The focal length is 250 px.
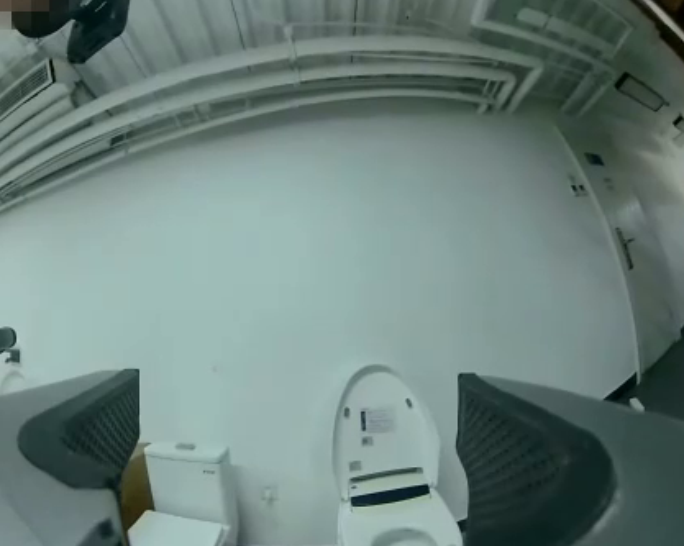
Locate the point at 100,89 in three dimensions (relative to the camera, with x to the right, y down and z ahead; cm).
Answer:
(-156.5, -125.7, 90.7)

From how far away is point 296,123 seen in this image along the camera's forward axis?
1452mm

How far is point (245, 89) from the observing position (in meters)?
1.12

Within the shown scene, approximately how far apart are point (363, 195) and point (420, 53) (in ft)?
3.24

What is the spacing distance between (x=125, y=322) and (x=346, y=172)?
1.51m

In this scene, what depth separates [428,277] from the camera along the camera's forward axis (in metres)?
1.23

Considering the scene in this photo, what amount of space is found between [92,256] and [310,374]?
1.53 m

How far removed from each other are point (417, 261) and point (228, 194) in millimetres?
1089

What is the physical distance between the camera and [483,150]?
1.52 m

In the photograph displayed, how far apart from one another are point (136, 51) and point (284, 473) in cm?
246.5

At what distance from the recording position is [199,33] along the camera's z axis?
0.92 meters

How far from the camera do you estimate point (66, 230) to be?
1.10 meters

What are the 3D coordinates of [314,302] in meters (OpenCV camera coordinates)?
(-0.127, 0.138, 1.148)

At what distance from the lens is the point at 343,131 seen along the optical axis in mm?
1458

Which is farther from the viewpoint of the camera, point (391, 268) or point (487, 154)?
point (487, 154)

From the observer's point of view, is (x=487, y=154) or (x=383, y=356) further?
(x=487, y=154)

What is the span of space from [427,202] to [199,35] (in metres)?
1.68

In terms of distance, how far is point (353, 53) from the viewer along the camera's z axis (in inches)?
44.79

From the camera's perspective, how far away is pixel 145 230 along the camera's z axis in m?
1.16

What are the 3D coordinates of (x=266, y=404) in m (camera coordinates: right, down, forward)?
(-0.313, 0.591, 1.004)
